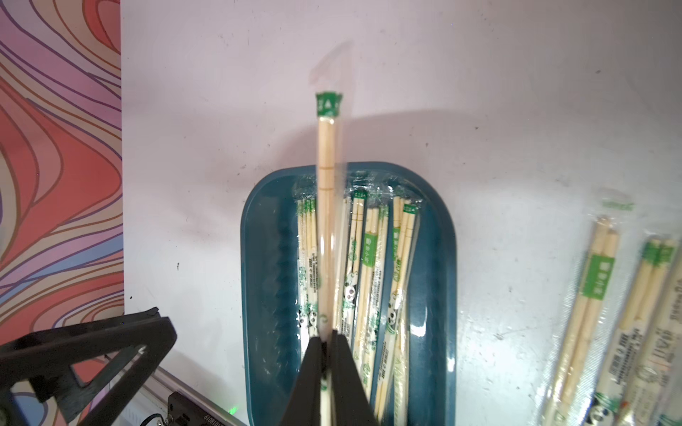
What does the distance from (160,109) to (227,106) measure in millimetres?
134

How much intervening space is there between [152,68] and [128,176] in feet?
0.536

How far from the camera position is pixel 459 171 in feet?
0.620

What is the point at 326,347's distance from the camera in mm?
87

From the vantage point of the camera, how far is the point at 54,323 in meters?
0.399

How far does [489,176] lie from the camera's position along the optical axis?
18.1cm

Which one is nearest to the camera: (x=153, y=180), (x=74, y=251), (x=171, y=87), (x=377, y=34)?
(x=377, y=34)

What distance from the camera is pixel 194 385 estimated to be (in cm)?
34.4

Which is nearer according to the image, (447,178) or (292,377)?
(447,178)

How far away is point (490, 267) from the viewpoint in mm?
183

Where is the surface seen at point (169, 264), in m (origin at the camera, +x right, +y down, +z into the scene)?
(-0.240, 0.072, 0.354)

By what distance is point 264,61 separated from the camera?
264mm

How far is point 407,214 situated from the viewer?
0.641 feet

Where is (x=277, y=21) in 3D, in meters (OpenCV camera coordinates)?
(-0.057, -0.190, 0.254)

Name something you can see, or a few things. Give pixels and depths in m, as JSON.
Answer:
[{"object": "shallow teal-blue plastic storage box", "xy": [255, 258], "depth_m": 0.220}]

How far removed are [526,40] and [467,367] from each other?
0.234m

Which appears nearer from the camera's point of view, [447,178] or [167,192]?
[447,178]

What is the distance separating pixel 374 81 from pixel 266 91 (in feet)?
0.400
